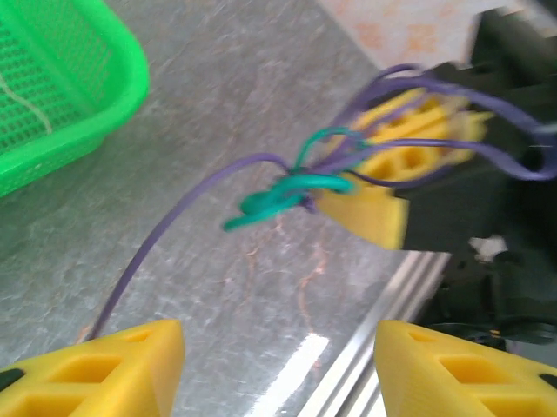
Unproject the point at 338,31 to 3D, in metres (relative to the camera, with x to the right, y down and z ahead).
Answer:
(0.102, -0.285, 0.545)

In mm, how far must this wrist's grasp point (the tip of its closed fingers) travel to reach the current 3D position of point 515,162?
87

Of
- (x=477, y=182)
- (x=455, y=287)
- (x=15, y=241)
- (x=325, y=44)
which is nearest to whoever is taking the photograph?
(x=477, y=182)

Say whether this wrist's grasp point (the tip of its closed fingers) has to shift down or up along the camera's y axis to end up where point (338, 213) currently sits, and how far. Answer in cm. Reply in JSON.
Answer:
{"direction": "up", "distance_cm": 3.3}

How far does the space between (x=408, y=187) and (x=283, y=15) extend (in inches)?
19.07

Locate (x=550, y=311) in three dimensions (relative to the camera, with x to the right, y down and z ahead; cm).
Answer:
(24.5, 9.1, 30.1)

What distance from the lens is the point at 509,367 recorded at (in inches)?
2.56

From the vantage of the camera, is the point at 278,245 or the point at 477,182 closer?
the point at 477,182

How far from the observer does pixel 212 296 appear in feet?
1.070

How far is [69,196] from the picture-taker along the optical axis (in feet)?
1.008

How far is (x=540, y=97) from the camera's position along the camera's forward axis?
0.106 m

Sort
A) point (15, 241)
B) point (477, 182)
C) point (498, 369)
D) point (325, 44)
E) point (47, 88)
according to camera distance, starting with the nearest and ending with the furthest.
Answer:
point (498, 369) < point (477, 182) < point (15, 241) < point (47, 88) < point (325, 44)

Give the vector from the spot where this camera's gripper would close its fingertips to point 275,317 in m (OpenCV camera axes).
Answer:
(0.000, 0.074, 0.249)

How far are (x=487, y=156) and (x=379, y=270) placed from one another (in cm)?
32.6

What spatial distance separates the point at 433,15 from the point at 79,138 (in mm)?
553

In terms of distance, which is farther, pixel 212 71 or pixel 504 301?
pixel 212 71

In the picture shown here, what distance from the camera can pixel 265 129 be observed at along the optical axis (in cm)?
42.0

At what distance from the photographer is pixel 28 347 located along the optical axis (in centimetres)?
25.9

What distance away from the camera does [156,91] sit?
37.9cm

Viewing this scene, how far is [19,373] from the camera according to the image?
6.4 centimetres

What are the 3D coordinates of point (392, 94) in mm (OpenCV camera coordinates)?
(49, -48, 141)

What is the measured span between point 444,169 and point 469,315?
33.2 cm

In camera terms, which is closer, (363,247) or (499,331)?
(499,331)

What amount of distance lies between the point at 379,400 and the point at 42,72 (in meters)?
0.472

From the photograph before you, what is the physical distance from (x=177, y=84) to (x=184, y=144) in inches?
3.10

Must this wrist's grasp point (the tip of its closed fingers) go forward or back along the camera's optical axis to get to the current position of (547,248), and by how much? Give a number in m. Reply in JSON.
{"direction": "forward", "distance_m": 0.027}

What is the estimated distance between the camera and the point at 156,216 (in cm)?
33.2
